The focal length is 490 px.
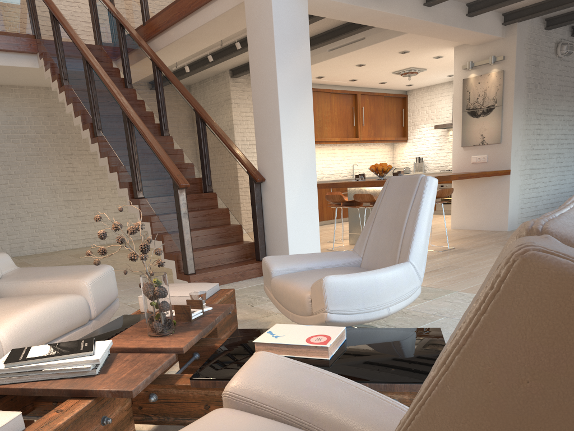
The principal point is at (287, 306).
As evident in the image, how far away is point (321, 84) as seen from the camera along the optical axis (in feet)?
32.6

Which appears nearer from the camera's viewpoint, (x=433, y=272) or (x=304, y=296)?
(x=304, y=296)

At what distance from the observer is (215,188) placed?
5.91 metres

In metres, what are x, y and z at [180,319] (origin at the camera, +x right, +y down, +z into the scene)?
(-0.53, 0.06, 2.42)

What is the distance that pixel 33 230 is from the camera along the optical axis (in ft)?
29.1

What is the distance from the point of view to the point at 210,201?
5.98m

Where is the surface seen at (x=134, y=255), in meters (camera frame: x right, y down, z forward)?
(-0.66, -0.22, 2.13)

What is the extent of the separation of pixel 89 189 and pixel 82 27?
2.84 meters

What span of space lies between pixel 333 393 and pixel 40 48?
8053 millimetres

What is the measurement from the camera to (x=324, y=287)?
2497 millimetres

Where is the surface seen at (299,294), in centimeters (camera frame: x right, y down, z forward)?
(7, -7, 277)

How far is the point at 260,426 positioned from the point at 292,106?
431 cm

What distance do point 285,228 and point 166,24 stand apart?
11.6 ft

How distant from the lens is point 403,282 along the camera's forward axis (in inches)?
109

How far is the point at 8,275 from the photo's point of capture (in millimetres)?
3472

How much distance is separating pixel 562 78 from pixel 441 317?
667 cm

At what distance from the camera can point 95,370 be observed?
1791mm

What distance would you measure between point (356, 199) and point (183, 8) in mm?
3169

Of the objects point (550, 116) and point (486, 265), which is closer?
point (486, 265)

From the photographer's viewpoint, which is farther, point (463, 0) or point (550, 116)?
point (550, 116)

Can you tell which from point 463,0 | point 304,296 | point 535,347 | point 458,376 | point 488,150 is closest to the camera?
point 535,347

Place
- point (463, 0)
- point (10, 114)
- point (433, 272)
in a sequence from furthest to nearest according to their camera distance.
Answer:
point (10, 114), point (463, 0), point (433, 272)

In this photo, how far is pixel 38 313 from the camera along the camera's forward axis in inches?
108
